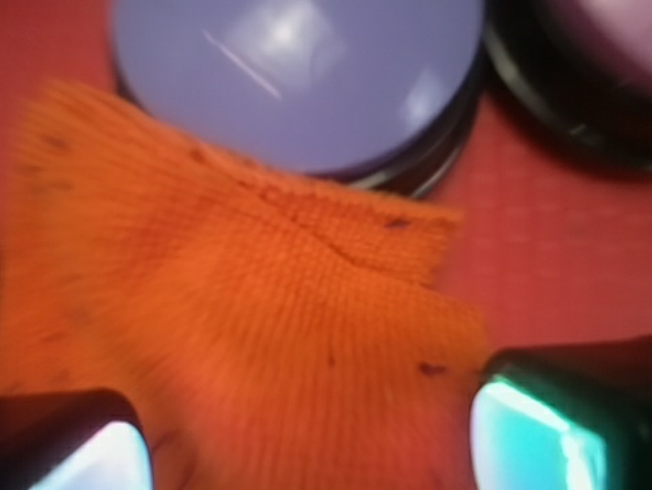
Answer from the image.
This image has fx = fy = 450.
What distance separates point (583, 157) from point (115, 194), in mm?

~113 millimeters

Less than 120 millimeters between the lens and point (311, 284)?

Yes

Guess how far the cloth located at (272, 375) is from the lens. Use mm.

~71 millimeters

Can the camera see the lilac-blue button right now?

Yes

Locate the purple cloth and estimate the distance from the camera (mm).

Not visible

